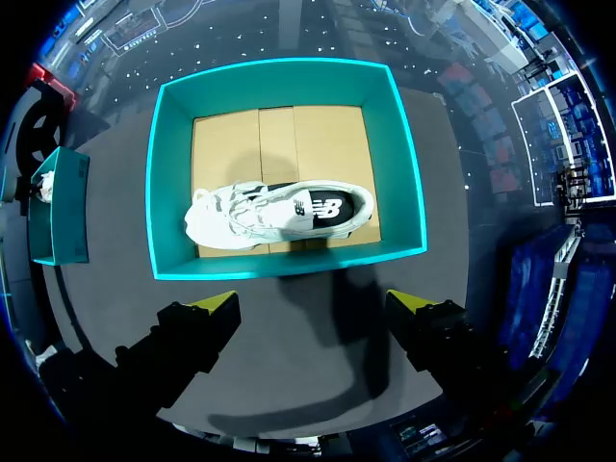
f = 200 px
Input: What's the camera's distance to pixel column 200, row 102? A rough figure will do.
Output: 29 cm
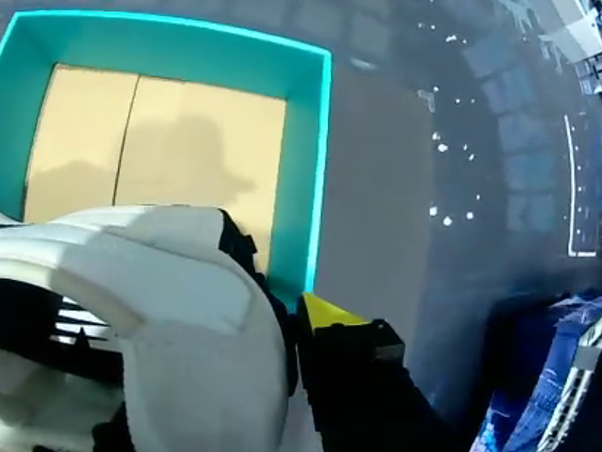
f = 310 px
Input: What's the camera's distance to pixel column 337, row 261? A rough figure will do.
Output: 45 cm
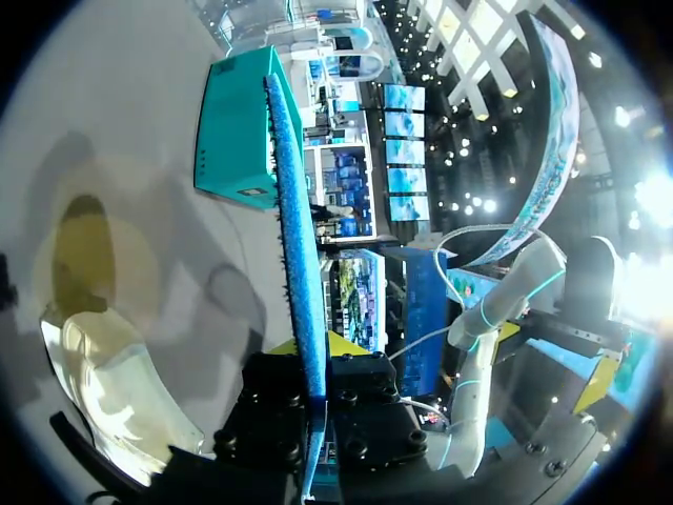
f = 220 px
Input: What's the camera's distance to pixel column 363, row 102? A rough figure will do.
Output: 600 cm
